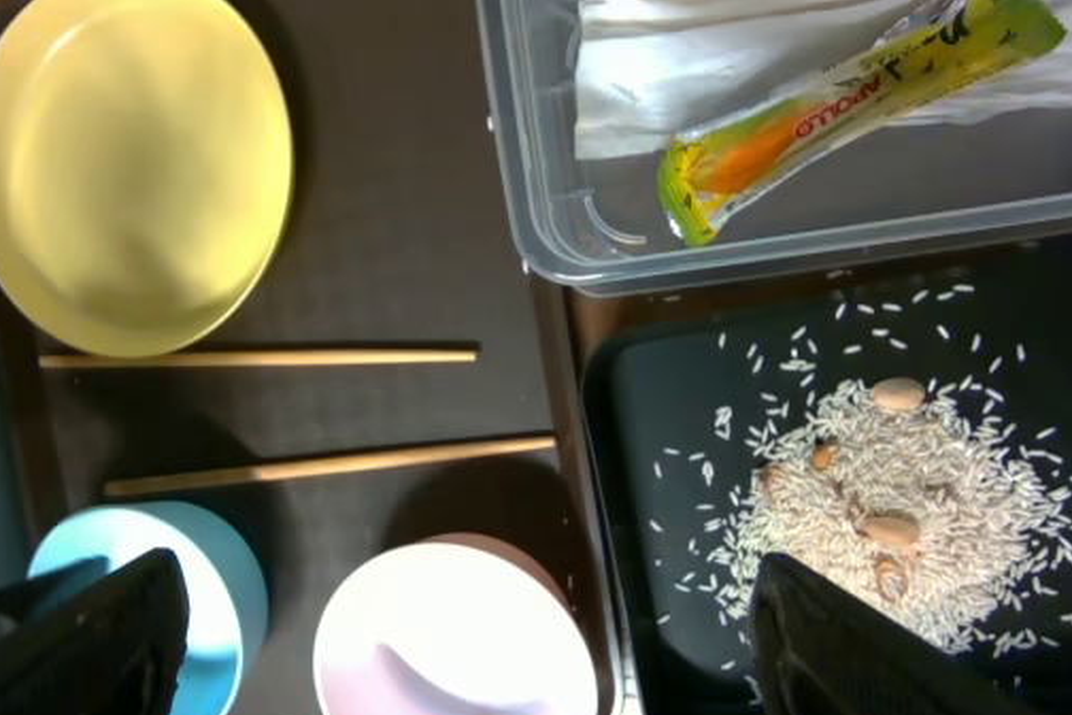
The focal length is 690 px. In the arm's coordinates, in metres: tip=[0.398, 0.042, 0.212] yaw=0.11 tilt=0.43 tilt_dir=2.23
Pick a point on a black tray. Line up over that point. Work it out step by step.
Black tray: pixel (1053, 301)
Where the gripper would land: (576, 412)
Gap right in the picture ≈ 0.178 m
Gap up in the picture ≈ 0.049 m
Picture right, in the arm's axes = (cos(yaw), sin(yaw)) = (cos(0.11), sin(0.11)) = (0.994, 0.110)
Picture up, in the arm's axes = (-sin(yaw), cos(yaw)) = (-0.110, 0.994)
Move = gap right × picture right + gap up × picture up = 0.178 × (0.994, 0.110) + 0.049 × (-0.110, 0.994) = (0.172, 0.068) m
Target = tip + move = (0.398, 0.042) + (0.172, 0.068) = (0.570, 0.110) m
Distance to move = √(0.172² + 0.068²) = 0.185 m
Lined up before moving (within 0.02 m)? 0.185 ≥ 0.02, so no
